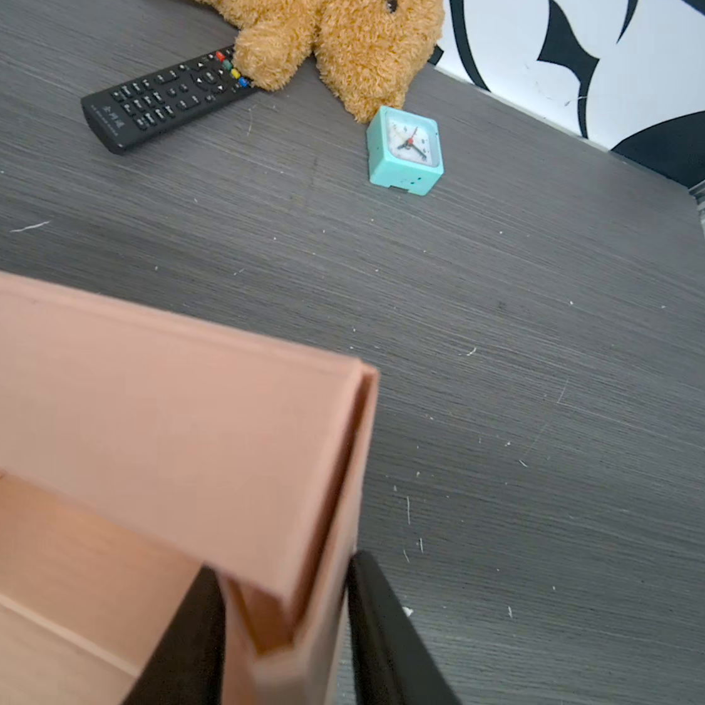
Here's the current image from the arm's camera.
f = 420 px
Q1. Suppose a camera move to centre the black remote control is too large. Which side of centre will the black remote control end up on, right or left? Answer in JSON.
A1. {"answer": "right"}

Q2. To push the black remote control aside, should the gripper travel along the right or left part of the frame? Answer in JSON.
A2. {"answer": "left"}

